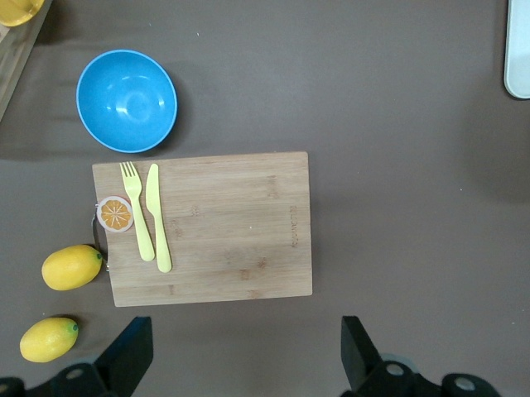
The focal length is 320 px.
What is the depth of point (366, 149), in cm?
50.3
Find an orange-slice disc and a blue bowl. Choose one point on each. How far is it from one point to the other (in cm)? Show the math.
Orange-slice disc: pixel (114, 211), depth: about 49.4 cm
Blue bowl: pixel (126, 98), depth: about 46.3 cm
Difference in the image plane: about 16.7 cm
Depth difference = 49.4 - 46.3 = 3.1 cm
Distance = sqrt(difference in the image plane^2 + depth difference^2) = sqrt(16.7^2 + 3.1^2) = 17.0 cm
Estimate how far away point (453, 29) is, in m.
0.475
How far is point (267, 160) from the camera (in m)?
0.491
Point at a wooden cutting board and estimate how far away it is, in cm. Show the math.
Position in the image: (236, 210)
Edges: (106, 235), (309, 223)
Size in pixels = sqrt((309 - 106)^2 + (235 - 223)^2) = 203 px
True size: about 32.3 cm
Depth = focal length * true size / size in pixels = 320 * 32.3 / 203 = 50.9 cm
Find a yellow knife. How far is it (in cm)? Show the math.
Position in the image: (151, 188)
Edges: (149, 168), (164, 272)
Size in pixels = sqrt((164 - 149)^2 + (272 - 168)^2) = 105 px
True size: about 16.8 cm
Depth = focal length * true size / size in pixels = 320 * 16.8 / 105 = 51.2 cm
